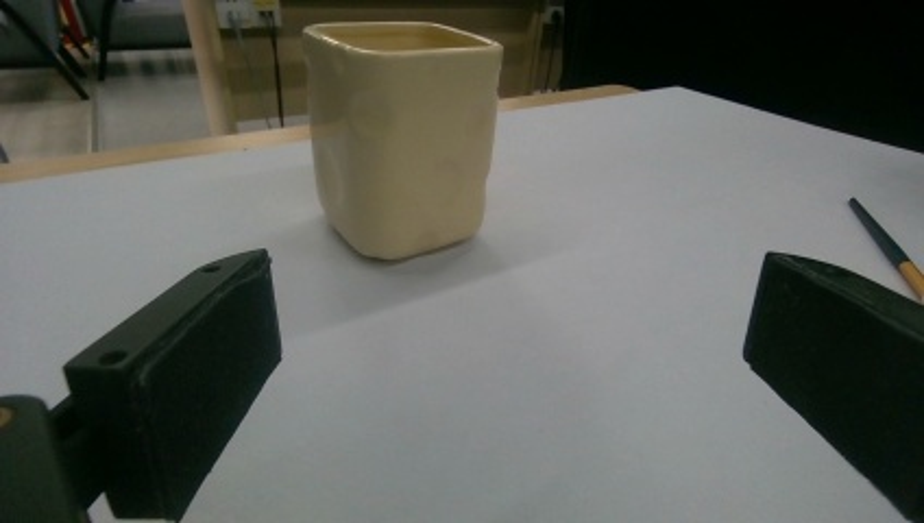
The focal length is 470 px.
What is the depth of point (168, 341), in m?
0.061
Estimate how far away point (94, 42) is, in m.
3.117
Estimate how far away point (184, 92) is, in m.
2.786
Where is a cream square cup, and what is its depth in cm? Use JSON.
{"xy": [402, 75], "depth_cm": 20.4}
